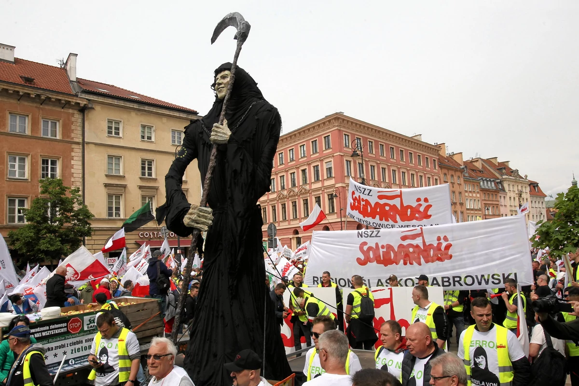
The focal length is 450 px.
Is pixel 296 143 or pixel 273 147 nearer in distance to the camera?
pixel 273 147

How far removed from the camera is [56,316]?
7.16 metres

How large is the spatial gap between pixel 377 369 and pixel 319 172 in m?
50.4

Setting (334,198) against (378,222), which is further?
(334,198)

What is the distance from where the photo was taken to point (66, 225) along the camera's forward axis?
1215 inches

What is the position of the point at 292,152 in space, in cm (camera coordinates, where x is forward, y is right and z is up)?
(5644, 40, 514)

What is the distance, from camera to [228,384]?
3262 mm

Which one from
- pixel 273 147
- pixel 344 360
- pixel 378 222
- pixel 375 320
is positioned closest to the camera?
pixel 344 360

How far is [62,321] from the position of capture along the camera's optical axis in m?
6.93

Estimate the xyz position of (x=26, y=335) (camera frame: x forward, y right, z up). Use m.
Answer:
(4.80, -2.83, -1.53)

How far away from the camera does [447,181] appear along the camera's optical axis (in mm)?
70188

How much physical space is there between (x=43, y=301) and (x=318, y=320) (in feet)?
31.1

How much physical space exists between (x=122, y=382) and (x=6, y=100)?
32.1 m

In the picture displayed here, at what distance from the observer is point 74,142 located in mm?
33656

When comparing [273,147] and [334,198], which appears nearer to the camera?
[273,147]

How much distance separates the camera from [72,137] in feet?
110

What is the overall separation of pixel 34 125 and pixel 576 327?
116 feet

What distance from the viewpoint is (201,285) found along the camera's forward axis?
363cm

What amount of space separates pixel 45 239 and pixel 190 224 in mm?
26875

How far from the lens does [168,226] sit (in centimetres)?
369

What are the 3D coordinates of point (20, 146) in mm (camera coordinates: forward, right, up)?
(31344, -18812, 3228)

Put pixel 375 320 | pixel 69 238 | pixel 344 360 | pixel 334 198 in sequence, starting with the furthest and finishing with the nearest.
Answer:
pixel 334 198 > pixel 69 238 > pixel 375 320 > pixel 344 360

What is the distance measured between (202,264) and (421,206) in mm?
7736
